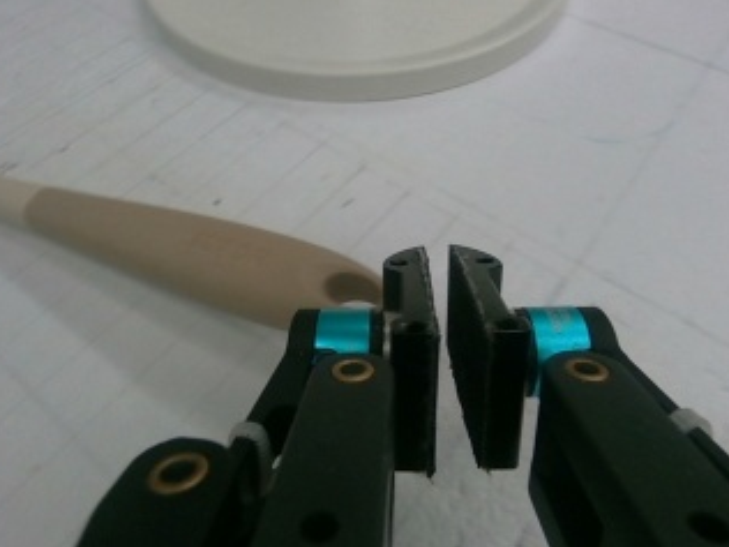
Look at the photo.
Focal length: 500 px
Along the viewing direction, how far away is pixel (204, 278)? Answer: 145mm
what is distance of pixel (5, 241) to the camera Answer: 168mm
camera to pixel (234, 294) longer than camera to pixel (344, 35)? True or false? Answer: False
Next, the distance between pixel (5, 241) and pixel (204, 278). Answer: 77mm
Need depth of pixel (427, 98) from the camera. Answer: 198mm
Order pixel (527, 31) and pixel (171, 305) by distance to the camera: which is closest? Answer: Pixel (171, 305)
